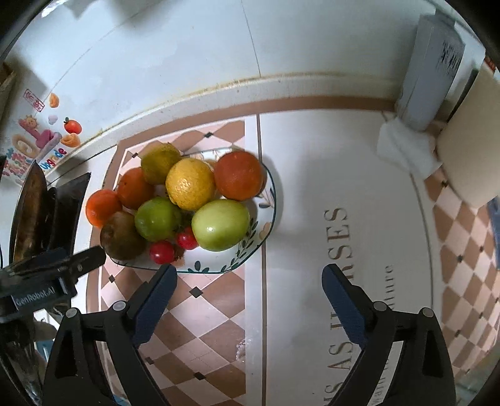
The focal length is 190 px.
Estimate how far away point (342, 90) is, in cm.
26.2
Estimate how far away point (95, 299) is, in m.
0.24
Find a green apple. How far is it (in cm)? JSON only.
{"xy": [219, 224], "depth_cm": 18.1}
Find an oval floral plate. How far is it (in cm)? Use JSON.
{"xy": [198, 259], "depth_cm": 21.4}
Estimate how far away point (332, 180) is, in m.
0.23
